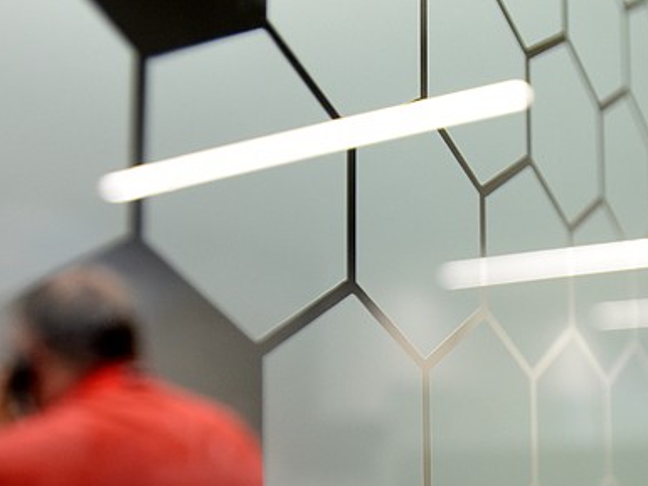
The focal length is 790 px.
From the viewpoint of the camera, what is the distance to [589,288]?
33cm

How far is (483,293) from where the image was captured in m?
0.25

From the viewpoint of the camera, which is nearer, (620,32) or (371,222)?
(371,222)

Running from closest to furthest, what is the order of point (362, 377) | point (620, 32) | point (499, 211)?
point (362, 377), point (499, 211), point (620, 32)

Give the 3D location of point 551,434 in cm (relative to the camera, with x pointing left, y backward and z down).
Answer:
(-9, -29, 7)

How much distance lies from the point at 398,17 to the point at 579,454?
189mm

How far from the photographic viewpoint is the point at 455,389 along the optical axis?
24 cm

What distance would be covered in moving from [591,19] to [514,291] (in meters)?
0.16

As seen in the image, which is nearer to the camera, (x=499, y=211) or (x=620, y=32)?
(x=499, y=211)

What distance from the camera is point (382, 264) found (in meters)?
0.21

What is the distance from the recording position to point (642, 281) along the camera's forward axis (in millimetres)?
376

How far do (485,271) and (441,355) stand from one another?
0.13 feet

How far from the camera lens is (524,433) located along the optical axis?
0.88 feet

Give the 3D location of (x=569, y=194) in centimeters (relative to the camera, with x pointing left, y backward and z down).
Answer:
(-10, -31, -2)

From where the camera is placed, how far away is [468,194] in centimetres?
25

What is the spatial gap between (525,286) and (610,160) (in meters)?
0.11

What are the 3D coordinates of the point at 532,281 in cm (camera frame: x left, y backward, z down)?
(-8, -28, 1)

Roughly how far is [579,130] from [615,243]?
0.19ft

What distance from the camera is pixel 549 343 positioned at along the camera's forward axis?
0.29m

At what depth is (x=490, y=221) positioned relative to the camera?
0.26 m

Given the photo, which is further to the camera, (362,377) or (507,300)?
(507,300)

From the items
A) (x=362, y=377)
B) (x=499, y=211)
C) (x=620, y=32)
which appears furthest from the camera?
(x=620, y=32)

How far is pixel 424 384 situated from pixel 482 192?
2.8 inches
